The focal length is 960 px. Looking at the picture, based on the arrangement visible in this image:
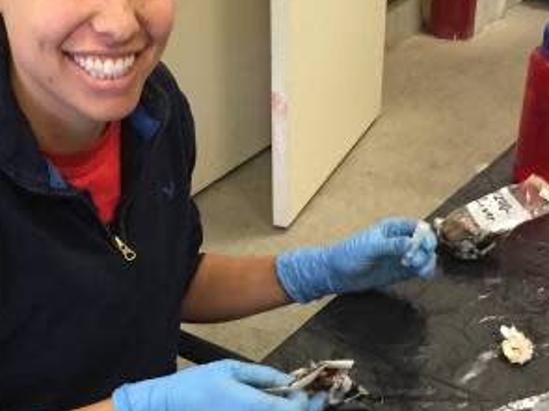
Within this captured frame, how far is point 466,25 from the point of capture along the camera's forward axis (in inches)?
144

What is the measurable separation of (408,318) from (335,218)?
1.56 m

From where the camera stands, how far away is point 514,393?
91 cm

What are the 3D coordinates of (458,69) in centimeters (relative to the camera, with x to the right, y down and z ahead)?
(63, -47, 345)

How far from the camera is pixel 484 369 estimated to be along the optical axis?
0.95m

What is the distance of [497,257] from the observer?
3.72 feet

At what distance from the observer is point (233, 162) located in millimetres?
2824

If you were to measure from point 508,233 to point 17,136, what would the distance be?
61cm

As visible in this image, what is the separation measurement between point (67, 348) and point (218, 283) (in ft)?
0.98

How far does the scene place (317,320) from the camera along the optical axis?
1.01 m

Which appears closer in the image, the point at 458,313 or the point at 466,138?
the point at 458,313

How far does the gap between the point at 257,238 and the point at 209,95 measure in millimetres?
415

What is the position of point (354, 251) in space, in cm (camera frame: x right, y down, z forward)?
(9, 5, 108)

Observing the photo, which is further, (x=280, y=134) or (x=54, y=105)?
(x=280, y=134)

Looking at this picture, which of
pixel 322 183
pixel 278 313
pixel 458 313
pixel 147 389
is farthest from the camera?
pixel 322 183

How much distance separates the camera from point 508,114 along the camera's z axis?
3.13 meters

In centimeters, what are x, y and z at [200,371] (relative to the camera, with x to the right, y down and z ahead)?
(-6, 15, 83)

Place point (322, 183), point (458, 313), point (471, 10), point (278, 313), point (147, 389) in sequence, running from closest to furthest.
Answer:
point (147, 389), point (458, 313), point (278, 313), point (322, 183), point (471, 10)

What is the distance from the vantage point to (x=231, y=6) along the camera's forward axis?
258cm

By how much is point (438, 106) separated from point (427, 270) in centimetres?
220

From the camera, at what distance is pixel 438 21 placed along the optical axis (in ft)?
12.1

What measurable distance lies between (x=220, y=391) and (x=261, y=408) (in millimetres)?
37

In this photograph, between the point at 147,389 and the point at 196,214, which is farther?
the point at 196,214
